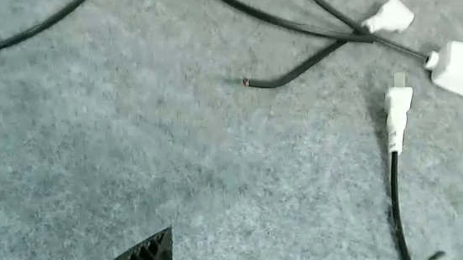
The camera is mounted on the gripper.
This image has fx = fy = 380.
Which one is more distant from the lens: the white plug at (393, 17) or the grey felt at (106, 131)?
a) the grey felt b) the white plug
b)
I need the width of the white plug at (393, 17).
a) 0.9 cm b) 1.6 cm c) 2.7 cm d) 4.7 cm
c)
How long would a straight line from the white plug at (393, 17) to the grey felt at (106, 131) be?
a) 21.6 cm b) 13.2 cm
a)
